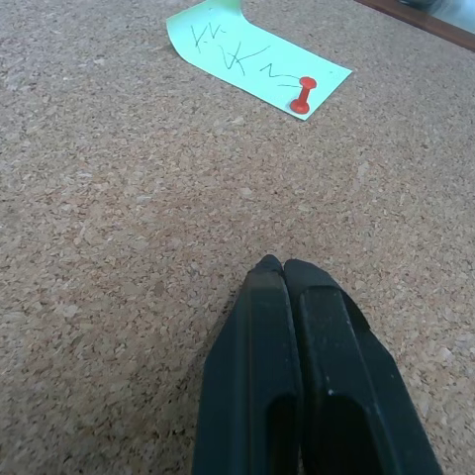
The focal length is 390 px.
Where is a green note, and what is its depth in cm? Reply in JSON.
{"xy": [253, 57], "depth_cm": 17.4}
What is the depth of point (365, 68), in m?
0.186
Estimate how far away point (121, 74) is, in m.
0.150
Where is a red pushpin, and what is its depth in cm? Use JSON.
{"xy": [302, 96], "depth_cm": 15.2}
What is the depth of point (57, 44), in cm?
15.5
